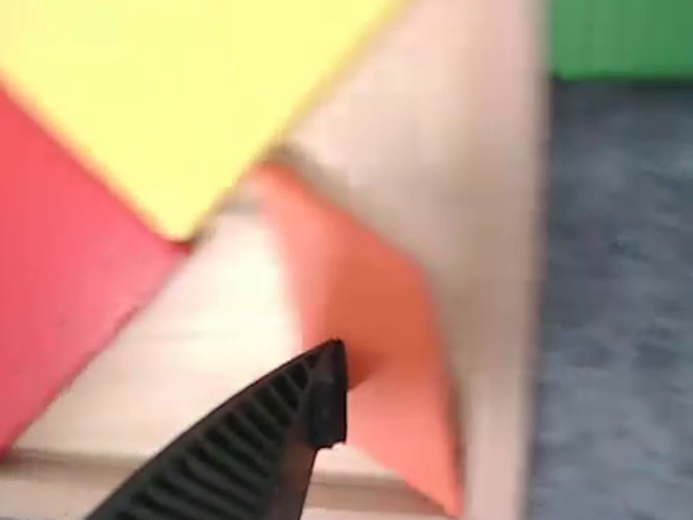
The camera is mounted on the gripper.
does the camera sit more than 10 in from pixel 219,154 Nope
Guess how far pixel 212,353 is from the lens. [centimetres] 14.0
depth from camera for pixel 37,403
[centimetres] 14.5
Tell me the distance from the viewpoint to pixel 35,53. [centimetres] 12.6
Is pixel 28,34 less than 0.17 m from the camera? Yep
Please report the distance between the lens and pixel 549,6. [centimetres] 10.7
